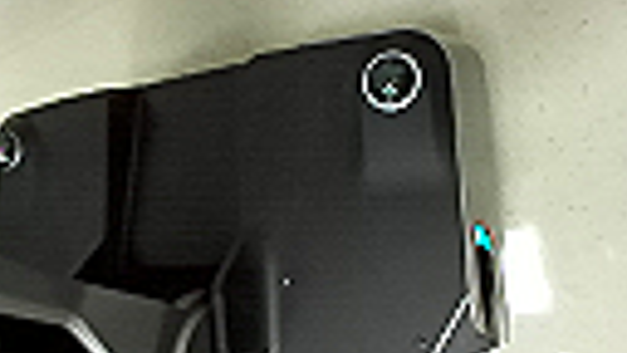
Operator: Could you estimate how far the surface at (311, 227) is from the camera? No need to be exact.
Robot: 43 cm
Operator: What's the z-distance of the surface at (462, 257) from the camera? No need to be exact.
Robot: 37 cm
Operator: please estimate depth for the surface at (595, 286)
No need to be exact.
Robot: 58 cm
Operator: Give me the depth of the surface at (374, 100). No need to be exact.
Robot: 40 cm
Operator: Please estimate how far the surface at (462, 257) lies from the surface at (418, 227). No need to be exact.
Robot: 4 cm
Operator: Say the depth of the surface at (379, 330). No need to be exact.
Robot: 39 cm
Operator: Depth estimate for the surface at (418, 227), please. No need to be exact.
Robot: 38 cm
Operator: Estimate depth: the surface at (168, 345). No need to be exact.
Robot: 41 cm
